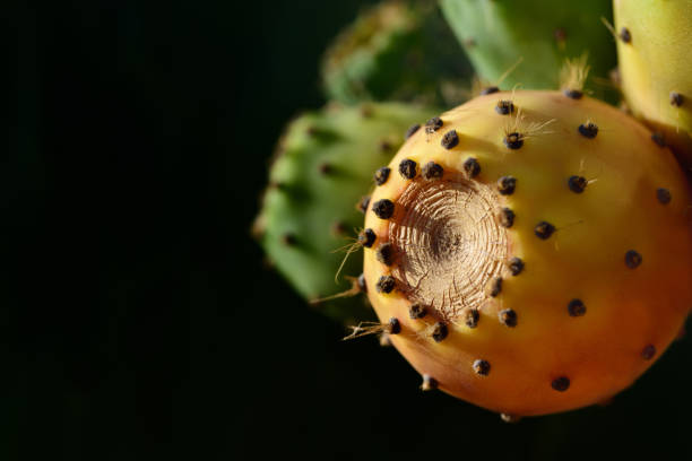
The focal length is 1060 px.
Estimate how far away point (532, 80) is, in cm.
20.0
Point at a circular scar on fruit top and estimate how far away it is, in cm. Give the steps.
Position in the image: (447, 243)
Edges: (446, 320), (450, 175)
Size in pixels = sqrt((450 - 446)^2 + (320 - 175)^2) = 145 px
True size: about 2.2 cm
Depth = focal length * true size / size in pixels = 1060 * 2.2 / 145 = 16.1 cm
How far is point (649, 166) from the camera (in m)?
0.161
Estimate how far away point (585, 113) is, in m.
0.164
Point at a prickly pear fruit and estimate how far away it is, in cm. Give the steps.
Position in the image: (326, 193)
Edges: (294, 286), (360, 105)
Size in pixels = sqrt((360 - 294)^2 + (286 - 105)^2) = 193 px
True size: about 3.9 cm
Depth = focal length * true size / size in pixels = 1060 * 3.9 / 193 = 21.4 cm
